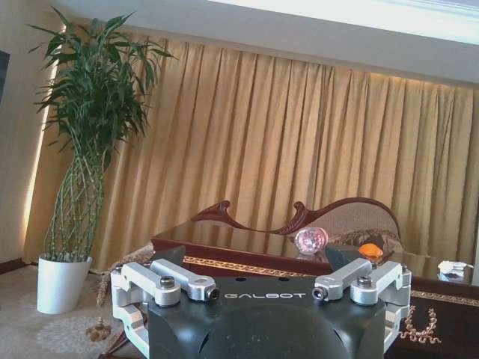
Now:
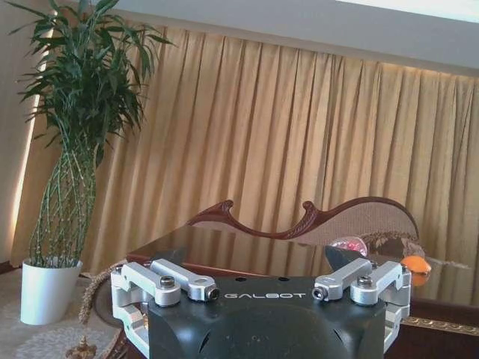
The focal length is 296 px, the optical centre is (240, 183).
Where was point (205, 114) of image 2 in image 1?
[204, 120]
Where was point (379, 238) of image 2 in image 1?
[361, 234]
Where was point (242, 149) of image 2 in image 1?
[239, 153]
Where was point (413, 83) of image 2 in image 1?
[398, 91]
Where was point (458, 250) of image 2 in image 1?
[440, 247]
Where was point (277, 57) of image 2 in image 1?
[271, 67]
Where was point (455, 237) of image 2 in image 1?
[437, 235]
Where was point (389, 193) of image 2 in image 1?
[376, 194]
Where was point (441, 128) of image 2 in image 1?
[425, 133]
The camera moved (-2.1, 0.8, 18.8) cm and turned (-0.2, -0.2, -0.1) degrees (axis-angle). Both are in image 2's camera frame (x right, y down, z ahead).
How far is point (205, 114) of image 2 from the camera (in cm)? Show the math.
In image 1: (204, 120)
Lens distortion: small
Corrected for the turn = (204, 120) rotated by (0.2, 0.2, 0.1) degrees = (205, 119)
Shift in y = 119 - 114 = 5 px, too small to triangulate
Depth by eye: about 262.2 cm
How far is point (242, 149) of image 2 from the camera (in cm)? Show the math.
In image 1: (239, 153)
Lens distortion: small
Corrected for the turn = (239, 153) rotated by (0.2, 0.2, 0.1) degrees = (240, 152)
Shift in y = 152 - 149 = 3 px, too small to triangulate
Depth by eye: about 261.1 cm
